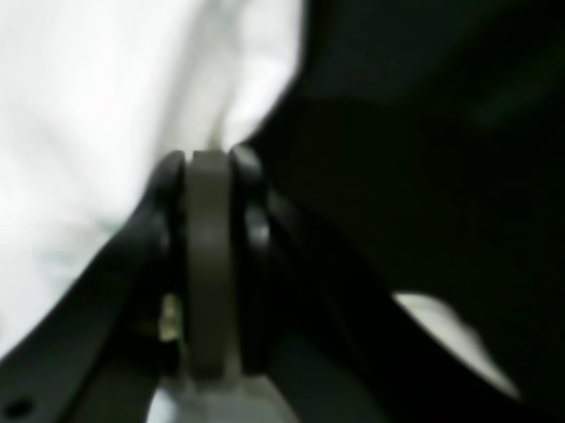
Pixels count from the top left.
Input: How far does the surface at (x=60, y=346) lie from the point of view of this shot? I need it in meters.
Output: 0.062 meters
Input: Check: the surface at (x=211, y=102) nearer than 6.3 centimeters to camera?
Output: no
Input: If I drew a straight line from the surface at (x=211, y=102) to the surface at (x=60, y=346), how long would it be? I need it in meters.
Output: 0.071 meters
